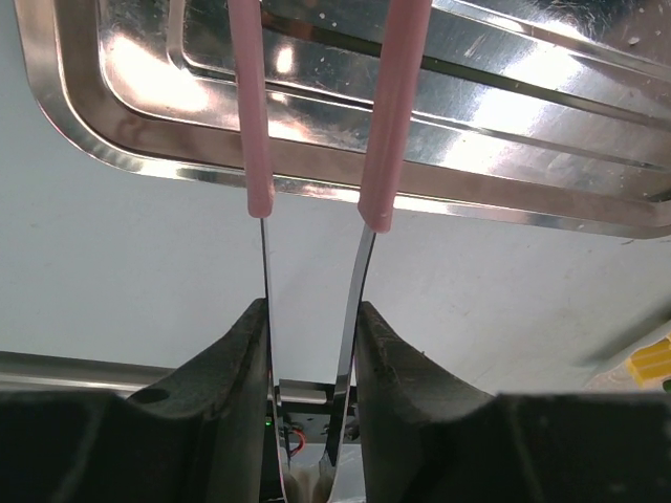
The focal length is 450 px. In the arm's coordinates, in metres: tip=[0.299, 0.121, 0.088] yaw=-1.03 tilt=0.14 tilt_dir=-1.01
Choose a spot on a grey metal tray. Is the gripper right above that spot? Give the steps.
Grey metal tray: at (586, 131)
Going straight down, the gripper lands at: (294, 173)
Offset right in the image ≈ 0.139 m
Offset up in the image ≈ 0.000 m
Image right, in the arm's axes = (cos(yaw), sin(yaw)) = (cos(-1.03), sin(-1.03)) = (0.515, -0.857)
Image up, in the arm's axes = (-sin(yaw), cos(yaw)) = (0.857, 0.515)
Move = offset right * image right + offset up * image up = 0.139 * (0.515, -0.857) + 0.000 * (0.857, 0.515) = (0.072, -0.119) m
New position = tip + move = (0.299, 0.121) + (0.072, -0.119) = (0.371, 0.002) m
Length of the move = sqrt(0.072^2 + (-0.119)^2) = 0.139 m
Lined up (within 0.02 m)? 0.139 >= 0.02, so no
